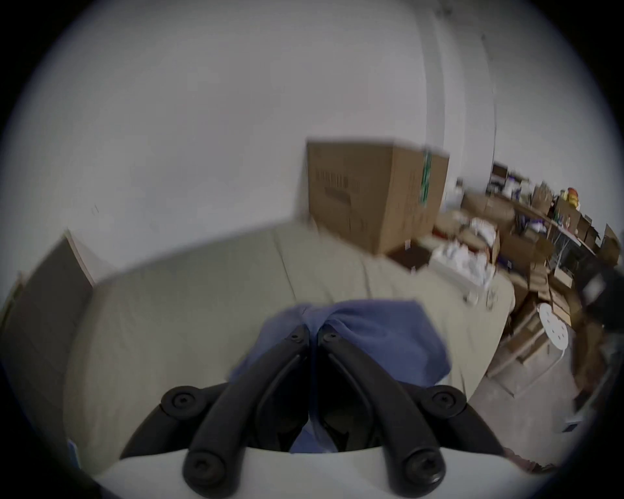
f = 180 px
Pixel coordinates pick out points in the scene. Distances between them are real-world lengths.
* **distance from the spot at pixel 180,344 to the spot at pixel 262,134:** 980 mm.
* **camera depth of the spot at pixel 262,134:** 820 mm.
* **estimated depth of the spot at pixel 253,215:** 1010 mm.
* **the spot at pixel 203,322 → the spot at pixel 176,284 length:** 279 mm.
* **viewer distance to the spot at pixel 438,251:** 696 mm.
